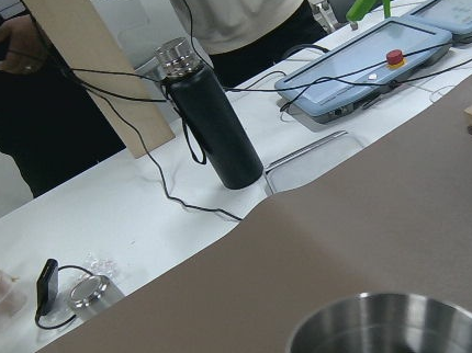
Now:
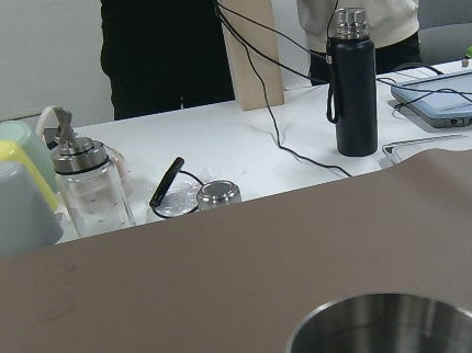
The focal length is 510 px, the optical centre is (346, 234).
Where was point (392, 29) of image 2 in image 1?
[275, 7]
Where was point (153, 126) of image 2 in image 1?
[48, 207]
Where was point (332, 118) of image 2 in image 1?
[199, 160]
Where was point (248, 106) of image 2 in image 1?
[137, 153]
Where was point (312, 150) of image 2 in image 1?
[199, 192]
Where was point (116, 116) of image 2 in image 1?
[33, 190]
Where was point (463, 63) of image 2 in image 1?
[352, 25]
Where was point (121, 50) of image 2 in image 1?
[7, 128]
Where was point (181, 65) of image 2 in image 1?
[72, 121]
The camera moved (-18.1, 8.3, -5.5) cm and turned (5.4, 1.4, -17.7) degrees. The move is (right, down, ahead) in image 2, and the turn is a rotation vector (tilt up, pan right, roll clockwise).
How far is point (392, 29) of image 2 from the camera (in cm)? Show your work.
In image 1: (275, 7)
Lens distortion: small
With the camera's turn undone = (275, 7) rotated by (-5.4, -1.4, 17.7) degrees = (328, 49)
Shift in x = 328 - 392 = -64 px
Pixels from centre = 328 - 346 = -18 px
Depth = (focal length · move right - pixels from centre · move ahead) / shift = (510 · (-18.1) - (-18) · (-5.5)) / (-64) = (-9231 - 99) / (-64) = -9330 / (-64) = 145.8 cm
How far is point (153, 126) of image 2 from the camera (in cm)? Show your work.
In image 1: (48, 207)
Lens distortion: small
With the camera's turn undone = (48, 207) rotated by (-5.4, -1.4, 17.7) degrees = (49, 163)
Shift in x = 49 - 153 = -104 px
Pixels from centre = 49 - 346 = -297 px
Depth = (focal length · move right - pixels from centre · move ahead) / shift = (510 · (-18.1) - (-297) · (-5.5)) / (-104) = (-9231 - 1633.5) / (-104) = -10864.5 / (-104) = 104.5 cm
